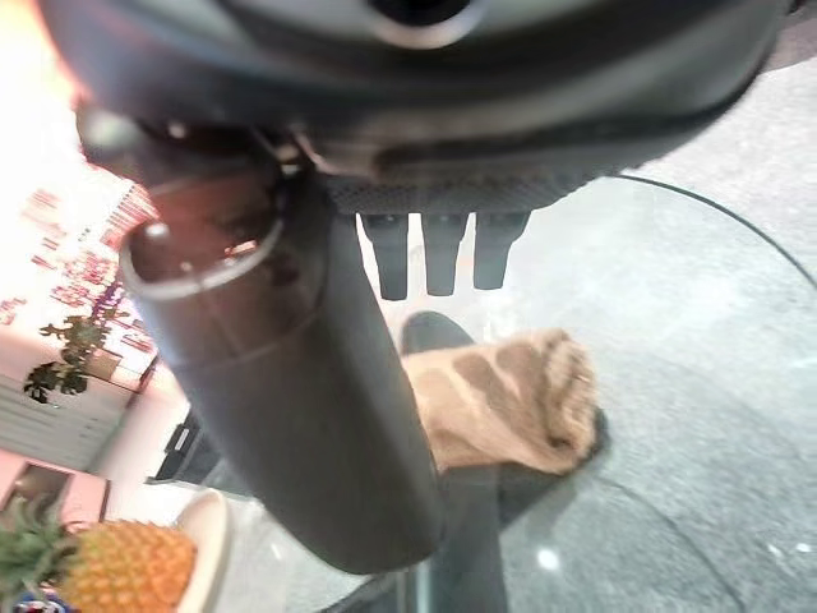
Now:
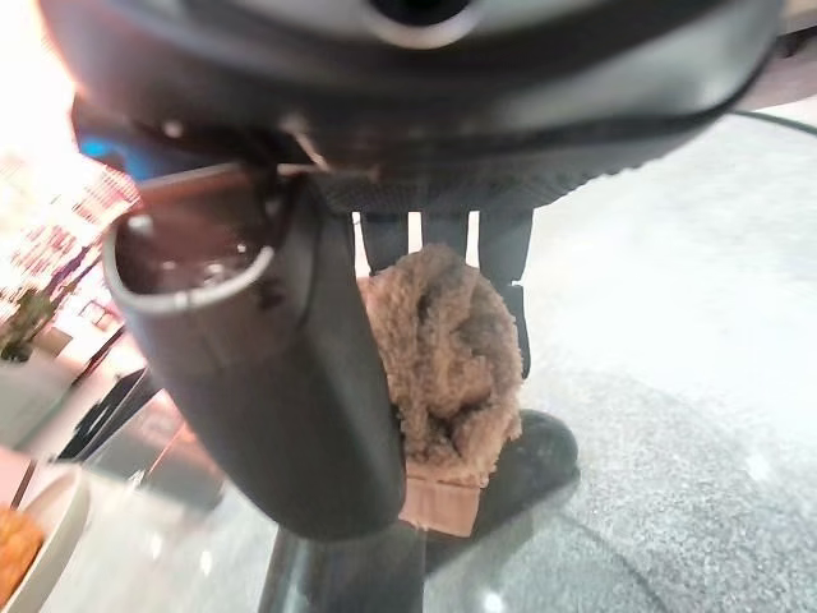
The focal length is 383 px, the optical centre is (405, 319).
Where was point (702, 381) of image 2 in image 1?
[712, 351]
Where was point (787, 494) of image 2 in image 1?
[788, 442]
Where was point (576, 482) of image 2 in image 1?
[608, 448]
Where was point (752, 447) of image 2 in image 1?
[758, 406]
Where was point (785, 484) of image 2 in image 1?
[787, 434]
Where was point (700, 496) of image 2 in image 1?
[715, 450]
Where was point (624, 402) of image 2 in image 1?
[645, 377]
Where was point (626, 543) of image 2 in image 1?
[656, 495]
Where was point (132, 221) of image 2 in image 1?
on the gripper
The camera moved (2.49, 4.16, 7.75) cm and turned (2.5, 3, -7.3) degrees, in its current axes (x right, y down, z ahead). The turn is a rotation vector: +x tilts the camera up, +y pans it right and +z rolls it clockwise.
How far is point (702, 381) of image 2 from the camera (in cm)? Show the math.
Match in image 1: (712, 351)
Lens distortion: small
With the camera's turn undone = (712, 351) rotated by (-2.5, -3, 7.3) degrees = (675, 403)
Shift in x = 675 - 702 = -27 px
Pixels from centre = 675 - 405 = 270 px
Depth = (focal length * move right - pixels from centre * move ahead) / shift = (383 * 2.49 - 270 * 7.75) / (-27) = (953.67 - 2092.5) / (-27) = -1138.83 / (-27) = 42.2 cm
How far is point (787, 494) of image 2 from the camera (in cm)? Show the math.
Match in image 1: (788, 442)
Lens distortion: small
With the camera's turn undone = (788, 442) rotated by (-2.5, -3, 7.3) degrees = (737, 500)
Shift in x = 737 - 787 = -50 px
Pixels from centre = 737 - 405 = 332 px
Depth = (focal length * move right - pixels from centre * move ahead) / shift = (383 * 2.49 - 332 * 7.75) / (-50) = (953.67 - 2573) / (-50) = -1619.33 / (-50) = 32.4 cm
